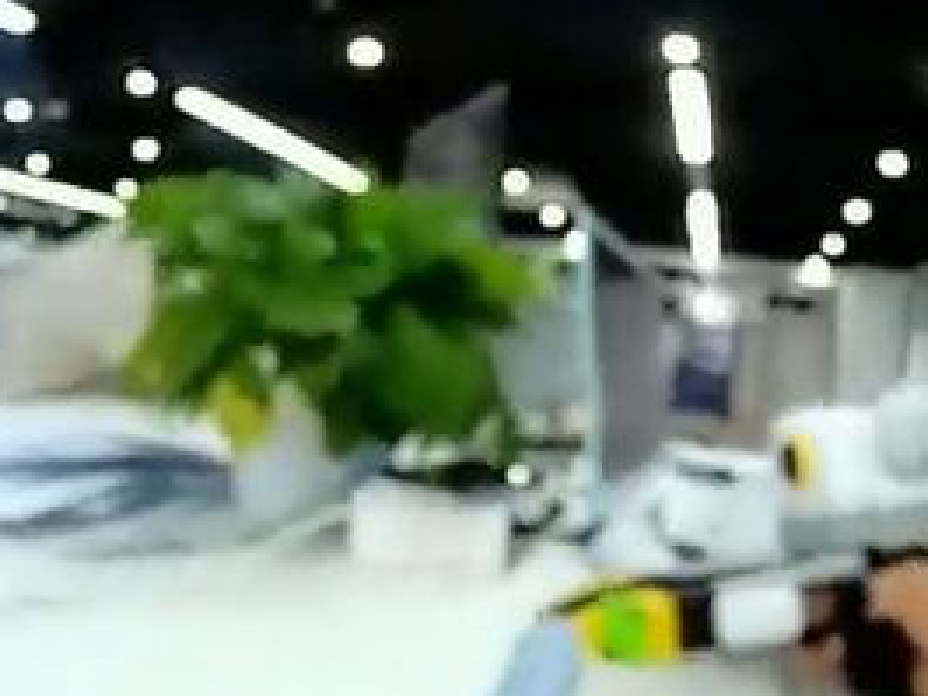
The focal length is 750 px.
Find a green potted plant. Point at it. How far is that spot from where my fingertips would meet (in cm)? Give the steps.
Where the fingertips would meet: at (529, 692), depth ≈ 12.4 cm
Green potted plant: at (327, 323), depth ≈ 40.1 cm
Ahead = object depth - fingertip depth = 40.1 - 12.4 = 27.7 cm
Right of the fingertips ≈ -11.7 cm
Down from the fingertips ≈ -9.5 cm
Straight-line distance = sqrt(ahead^2 + right^2 + down^2) = sqrt(27.7^2 + (-11.7)^2 + (-9.5)^2) = 31.5 cm
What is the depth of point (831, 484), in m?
0.309
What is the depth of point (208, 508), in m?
0.517
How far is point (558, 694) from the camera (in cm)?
20.3
